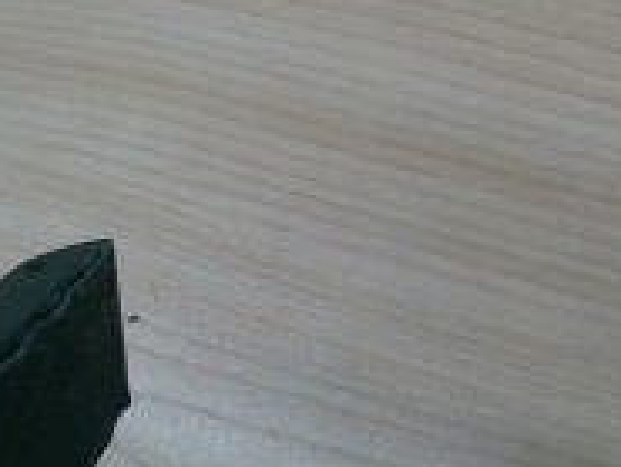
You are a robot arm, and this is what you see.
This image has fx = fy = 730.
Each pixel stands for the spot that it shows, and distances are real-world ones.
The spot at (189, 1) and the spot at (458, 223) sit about 98 mm from each other.
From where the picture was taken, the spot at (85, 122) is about 175 mm away.
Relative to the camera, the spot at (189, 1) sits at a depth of 197 mm.
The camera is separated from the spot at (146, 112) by 176 mm.
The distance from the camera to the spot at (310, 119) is 171 mm.
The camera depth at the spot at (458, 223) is 152 mm.
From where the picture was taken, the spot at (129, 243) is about 155 mm away.
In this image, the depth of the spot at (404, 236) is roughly 151 mm.
